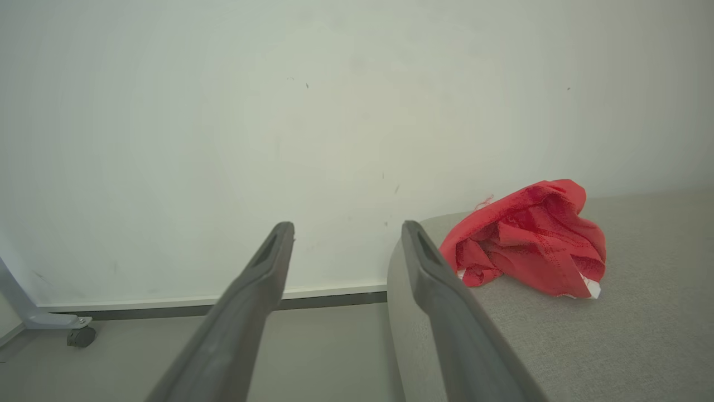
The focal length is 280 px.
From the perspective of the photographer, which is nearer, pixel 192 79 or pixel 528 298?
pixel 528 298

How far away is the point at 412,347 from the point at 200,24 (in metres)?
0.683

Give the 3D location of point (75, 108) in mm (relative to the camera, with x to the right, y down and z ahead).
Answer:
(-621, -252, 562)

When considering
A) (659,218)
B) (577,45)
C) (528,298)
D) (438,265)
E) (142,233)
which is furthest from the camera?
(142,233)

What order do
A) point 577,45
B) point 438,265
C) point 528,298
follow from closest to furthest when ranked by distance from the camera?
1. point 438,265
2. point 528,298
3. point 577,45

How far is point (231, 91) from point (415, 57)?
15.07 inches

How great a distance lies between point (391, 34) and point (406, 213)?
14.82 inches

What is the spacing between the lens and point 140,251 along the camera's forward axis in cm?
70.7

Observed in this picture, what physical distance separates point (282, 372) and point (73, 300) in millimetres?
700

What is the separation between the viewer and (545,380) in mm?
224

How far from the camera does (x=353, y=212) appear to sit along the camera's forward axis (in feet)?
2.197

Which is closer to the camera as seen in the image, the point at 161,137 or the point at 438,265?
the point at 438,265

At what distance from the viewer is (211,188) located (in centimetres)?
64.2

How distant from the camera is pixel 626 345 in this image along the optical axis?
227mm

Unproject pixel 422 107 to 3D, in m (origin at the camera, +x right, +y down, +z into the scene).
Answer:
(0.138, -0.246, 0.573)

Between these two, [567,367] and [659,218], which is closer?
[567,367]

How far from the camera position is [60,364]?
66.0 centimetres

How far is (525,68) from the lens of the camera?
1.770 feet

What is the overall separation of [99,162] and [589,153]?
3.754 ft

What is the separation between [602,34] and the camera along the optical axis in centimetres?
50.6

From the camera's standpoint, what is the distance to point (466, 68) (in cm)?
54.2

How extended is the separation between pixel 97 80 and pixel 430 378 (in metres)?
0.826

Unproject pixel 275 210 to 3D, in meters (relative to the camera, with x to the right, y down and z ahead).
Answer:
(-0.201, -0.032, 0.665)
